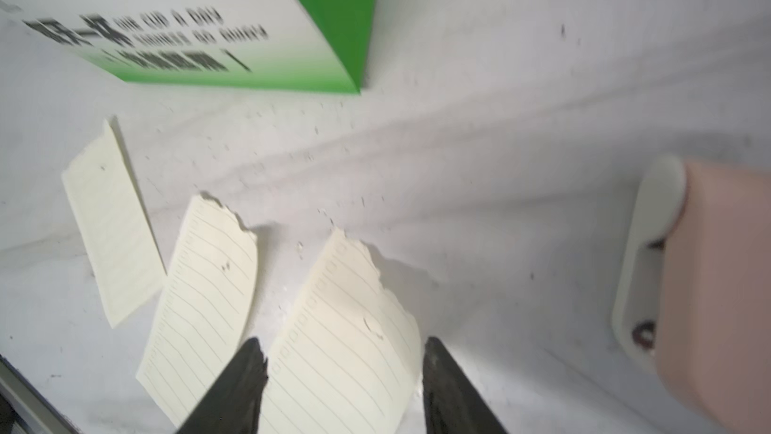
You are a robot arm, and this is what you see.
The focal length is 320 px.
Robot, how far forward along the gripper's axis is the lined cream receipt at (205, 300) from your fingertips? 82 millimetres
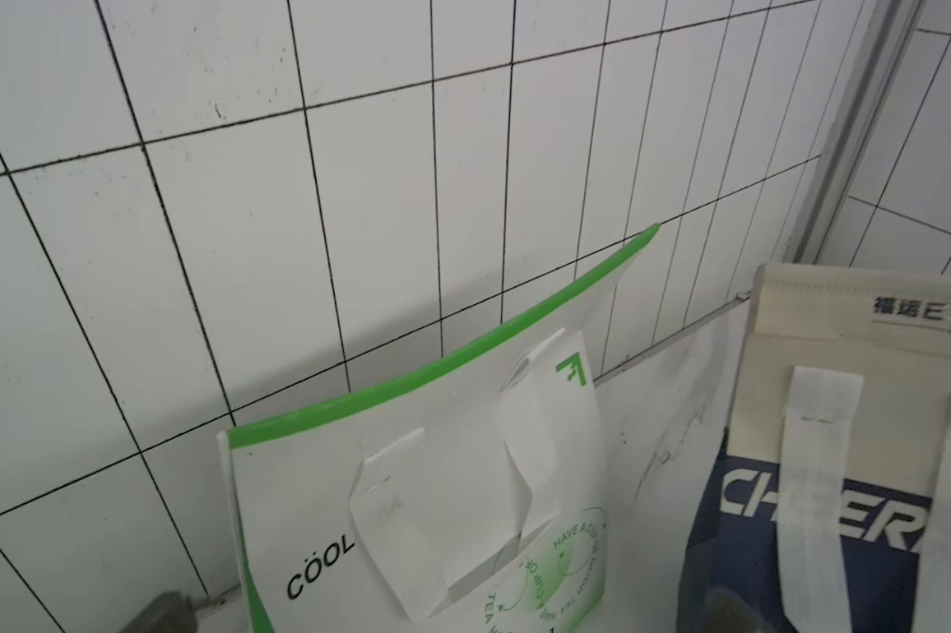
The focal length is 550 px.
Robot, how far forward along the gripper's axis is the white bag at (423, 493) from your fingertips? 113 millimetres
